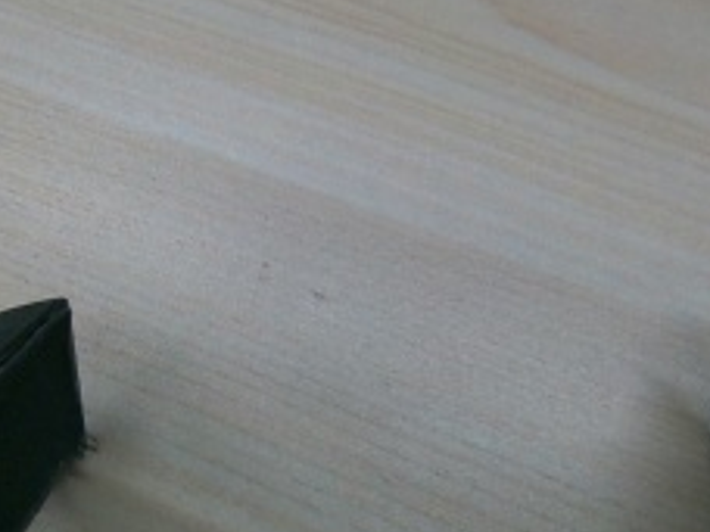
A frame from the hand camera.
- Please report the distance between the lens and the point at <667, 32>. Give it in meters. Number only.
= 0.145
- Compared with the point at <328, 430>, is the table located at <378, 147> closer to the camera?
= no
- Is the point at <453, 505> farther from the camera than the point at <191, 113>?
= no
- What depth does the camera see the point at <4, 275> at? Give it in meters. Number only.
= 0.113
